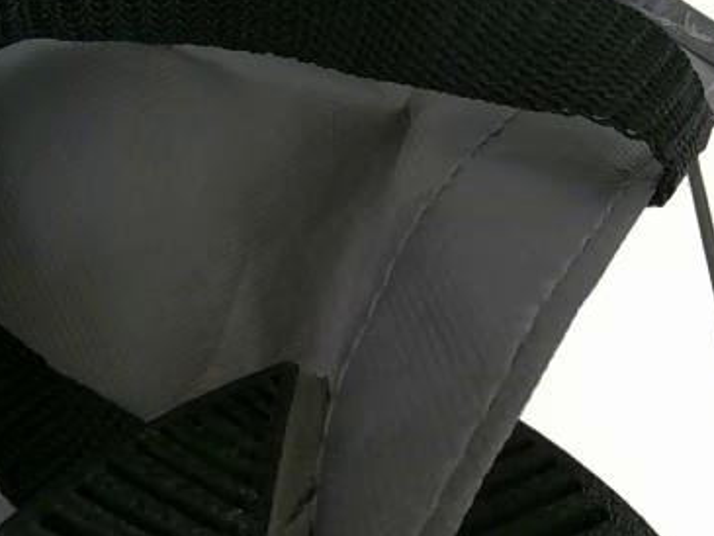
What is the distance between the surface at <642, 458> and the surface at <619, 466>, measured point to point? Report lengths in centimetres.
The distance is about 2.2 cm.
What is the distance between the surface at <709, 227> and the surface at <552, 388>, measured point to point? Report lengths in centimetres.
The distance is about 20.9 cm.
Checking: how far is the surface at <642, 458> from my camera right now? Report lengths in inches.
It's 18.6 in away.
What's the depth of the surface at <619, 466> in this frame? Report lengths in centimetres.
Its depth is about 46.1 cm.
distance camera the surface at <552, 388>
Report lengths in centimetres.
44.5 cm.
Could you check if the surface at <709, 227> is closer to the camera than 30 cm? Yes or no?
No
